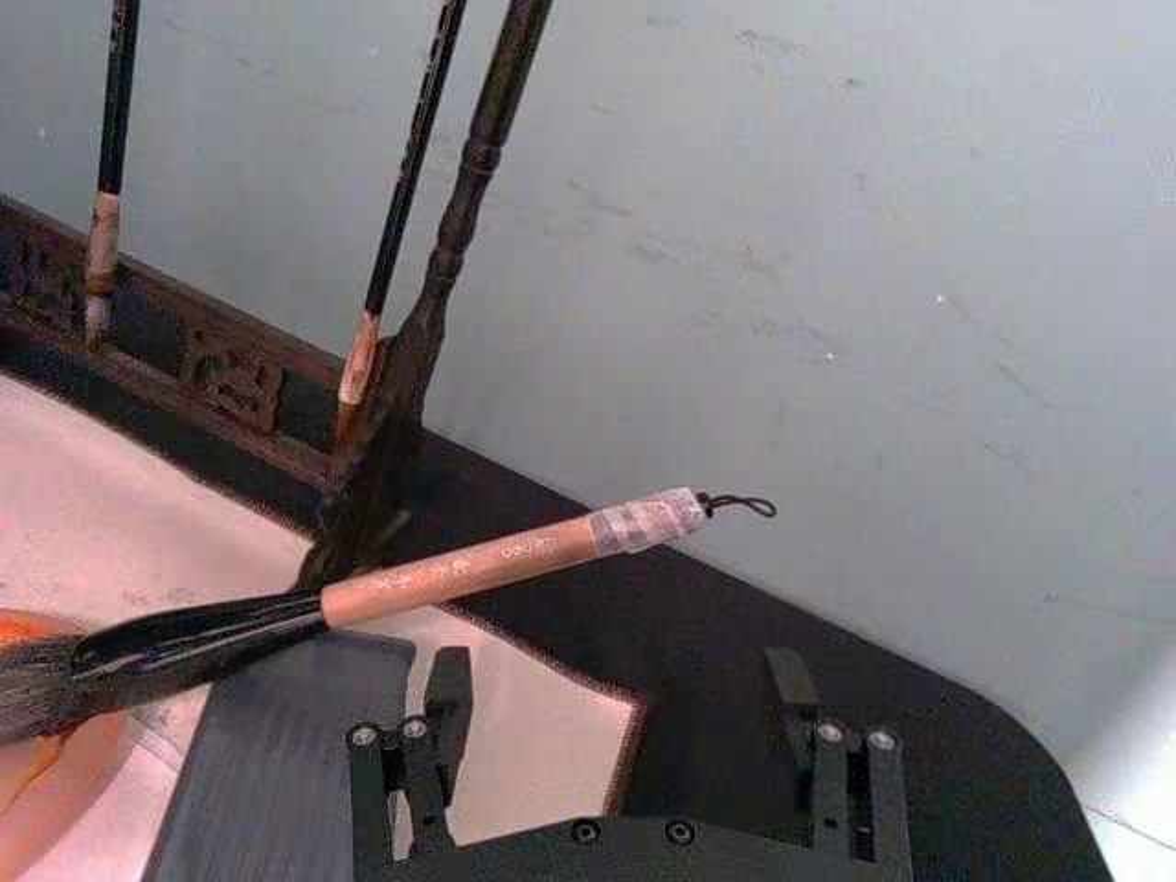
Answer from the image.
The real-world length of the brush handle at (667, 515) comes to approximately 115 mm.
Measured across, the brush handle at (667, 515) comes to 13 mm.
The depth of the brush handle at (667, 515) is 209 mm.
